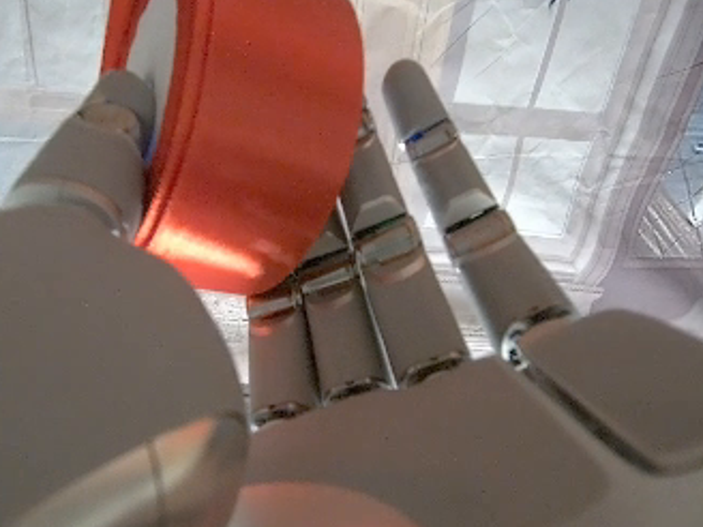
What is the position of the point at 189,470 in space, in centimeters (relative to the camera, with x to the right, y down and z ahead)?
(-1.6, 1.9, 4.5)

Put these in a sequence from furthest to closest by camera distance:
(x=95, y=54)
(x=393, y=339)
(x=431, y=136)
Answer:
(x=95, y=54) → (x=431, y=136) → (x=393, y=339)

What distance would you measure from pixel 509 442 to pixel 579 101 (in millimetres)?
597

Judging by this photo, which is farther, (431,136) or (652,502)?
(431,136)

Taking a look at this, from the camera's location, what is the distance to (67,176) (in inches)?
2.93

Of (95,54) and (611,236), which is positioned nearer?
(95,54)

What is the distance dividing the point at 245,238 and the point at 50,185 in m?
0.04

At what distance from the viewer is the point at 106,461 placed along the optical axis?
0.04 m

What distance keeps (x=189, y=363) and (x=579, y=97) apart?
0.62m

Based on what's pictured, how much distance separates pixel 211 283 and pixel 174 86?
41mm

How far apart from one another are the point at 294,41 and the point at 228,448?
3.04 inches

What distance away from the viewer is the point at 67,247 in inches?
2.16

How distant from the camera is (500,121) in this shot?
58.1cm

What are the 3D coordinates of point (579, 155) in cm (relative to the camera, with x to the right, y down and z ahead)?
(25.5, -11.4, 61.6)

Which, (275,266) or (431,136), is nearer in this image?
(275,266)

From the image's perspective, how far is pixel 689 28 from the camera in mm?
581

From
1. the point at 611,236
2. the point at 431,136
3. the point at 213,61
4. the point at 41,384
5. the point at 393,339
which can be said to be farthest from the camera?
the point at 611,236

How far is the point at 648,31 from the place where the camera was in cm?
57.2

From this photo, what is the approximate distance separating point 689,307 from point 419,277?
0.76m

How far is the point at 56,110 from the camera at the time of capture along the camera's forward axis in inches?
19.14

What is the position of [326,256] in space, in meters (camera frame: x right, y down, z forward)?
(-0.007, -0.002, 0.125)

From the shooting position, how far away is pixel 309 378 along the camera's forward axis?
11.4 cm

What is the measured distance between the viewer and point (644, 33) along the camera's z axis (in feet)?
1.88
